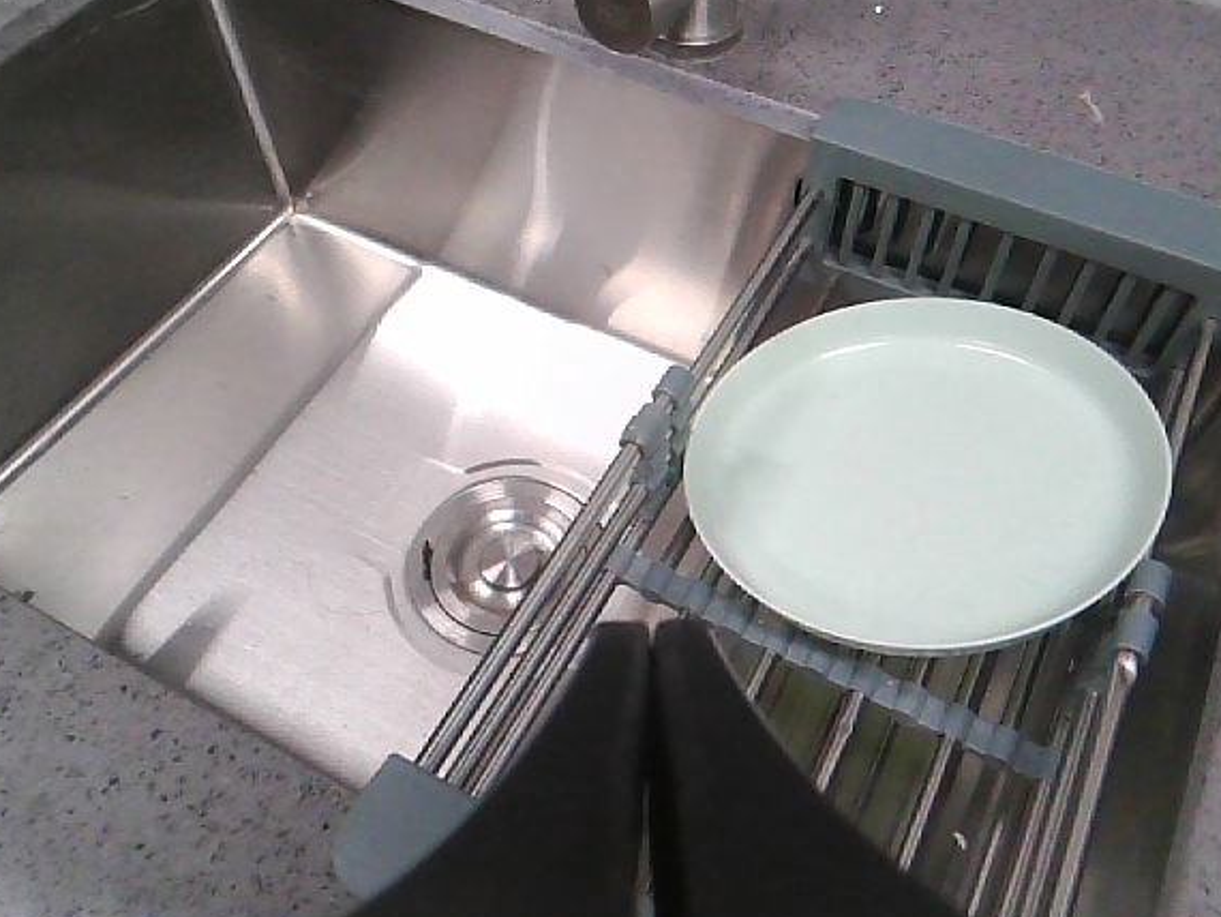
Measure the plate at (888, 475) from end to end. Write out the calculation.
Real span ≈ 17.9 cm
Endpoints: (684, 475), (1170, 475)
Apparent span = 1170 - 684 = 486 px
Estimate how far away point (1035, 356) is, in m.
0.453
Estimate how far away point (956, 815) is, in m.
0.383
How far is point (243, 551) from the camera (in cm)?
59.1
